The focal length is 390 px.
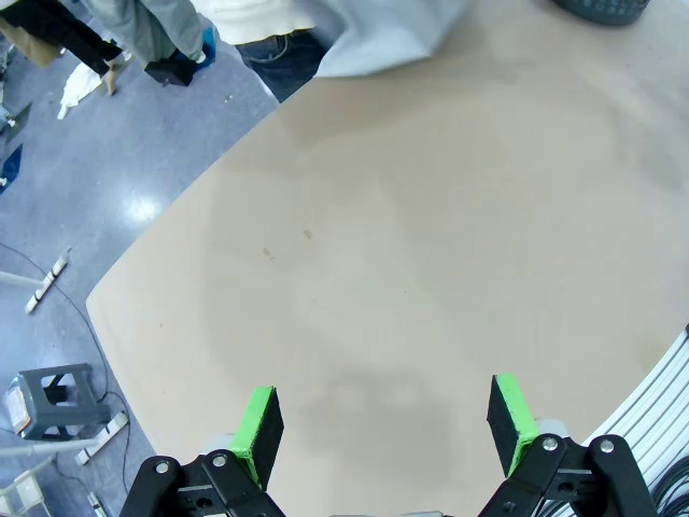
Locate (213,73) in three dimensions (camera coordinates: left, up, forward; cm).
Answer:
(65.5, 96.2, 174.0)

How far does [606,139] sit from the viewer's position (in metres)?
0.399

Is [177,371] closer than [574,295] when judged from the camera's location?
No

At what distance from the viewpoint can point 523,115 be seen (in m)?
0.433

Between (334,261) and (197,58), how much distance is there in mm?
1829

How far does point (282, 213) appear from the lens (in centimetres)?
48.8

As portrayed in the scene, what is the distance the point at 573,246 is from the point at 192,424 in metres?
0.526

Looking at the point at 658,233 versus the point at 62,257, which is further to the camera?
the point at 62,257

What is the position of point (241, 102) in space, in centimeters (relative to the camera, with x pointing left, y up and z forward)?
(46.6, 74.1, 165.1)

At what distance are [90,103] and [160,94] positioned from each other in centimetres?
67.0

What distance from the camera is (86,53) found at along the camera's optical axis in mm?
1628

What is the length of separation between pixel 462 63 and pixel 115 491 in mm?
2126

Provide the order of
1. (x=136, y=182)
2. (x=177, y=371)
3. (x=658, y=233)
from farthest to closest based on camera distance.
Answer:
1. (x=136, y=182)
2. (x=177, y=371)
3. (x=658, y=233)

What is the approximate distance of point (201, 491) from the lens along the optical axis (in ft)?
0.278

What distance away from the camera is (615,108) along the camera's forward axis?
1.318 ft

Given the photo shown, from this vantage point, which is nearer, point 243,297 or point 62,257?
point 243,297

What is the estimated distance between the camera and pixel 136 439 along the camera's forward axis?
1464 mm

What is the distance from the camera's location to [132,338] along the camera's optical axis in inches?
20.35

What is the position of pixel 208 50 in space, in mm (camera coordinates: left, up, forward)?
(723, 1146, 1789)

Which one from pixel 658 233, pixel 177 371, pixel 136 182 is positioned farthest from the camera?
pixel 136 182

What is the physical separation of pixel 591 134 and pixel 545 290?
215 mm

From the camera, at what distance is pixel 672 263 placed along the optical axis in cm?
34.9

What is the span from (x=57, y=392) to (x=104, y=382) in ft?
1.029
